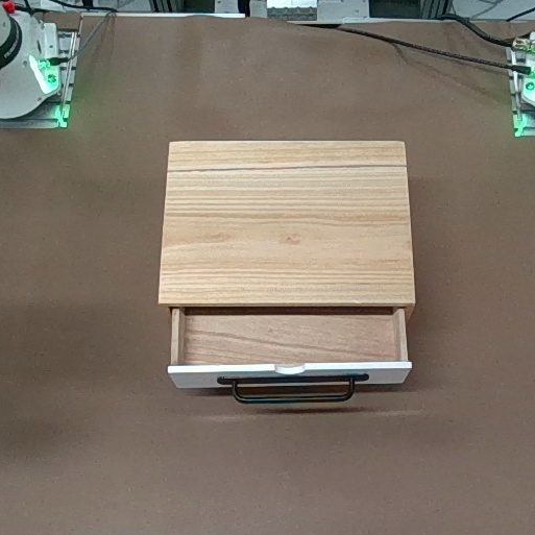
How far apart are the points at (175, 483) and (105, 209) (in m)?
0.509
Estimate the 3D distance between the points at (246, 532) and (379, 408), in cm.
28.5
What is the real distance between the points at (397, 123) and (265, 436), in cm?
63.8
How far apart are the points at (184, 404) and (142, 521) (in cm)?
19.3
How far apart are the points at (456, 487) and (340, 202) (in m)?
0.467
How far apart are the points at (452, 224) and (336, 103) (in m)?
0.320
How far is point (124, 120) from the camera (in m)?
1.270
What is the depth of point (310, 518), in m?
1.035
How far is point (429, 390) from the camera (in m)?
1.102
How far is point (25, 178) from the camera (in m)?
1.234
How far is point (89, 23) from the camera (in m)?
1.334
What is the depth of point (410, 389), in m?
1.102
